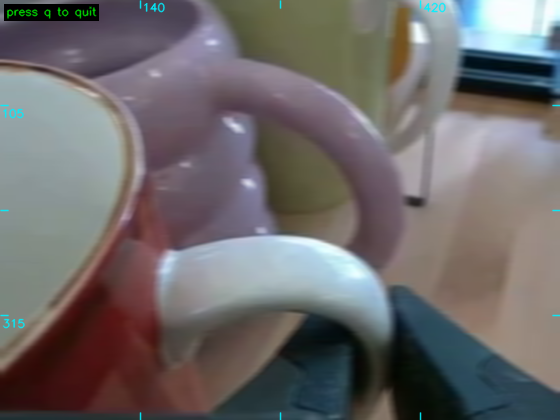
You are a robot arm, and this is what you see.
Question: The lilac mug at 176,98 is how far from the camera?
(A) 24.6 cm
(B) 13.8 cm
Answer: (B)

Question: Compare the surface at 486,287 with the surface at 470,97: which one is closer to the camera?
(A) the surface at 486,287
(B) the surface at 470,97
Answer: (A)

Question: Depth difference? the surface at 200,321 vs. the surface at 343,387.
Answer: 2.3 cm

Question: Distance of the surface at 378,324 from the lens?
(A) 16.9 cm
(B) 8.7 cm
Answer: (B)

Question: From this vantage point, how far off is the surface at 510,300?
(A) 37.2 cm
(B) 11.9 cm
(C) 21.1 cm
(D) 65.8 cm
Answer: (A)

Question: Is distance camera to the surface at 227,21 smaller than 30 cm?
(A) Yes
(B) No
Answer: (A)

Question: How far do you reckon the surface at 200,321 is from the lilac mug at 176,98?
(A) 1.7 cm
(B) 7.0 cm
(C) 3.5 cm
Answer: (B)

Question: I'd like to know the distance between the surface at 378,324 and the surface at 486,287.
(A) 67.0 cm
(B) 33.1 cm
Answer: (B)

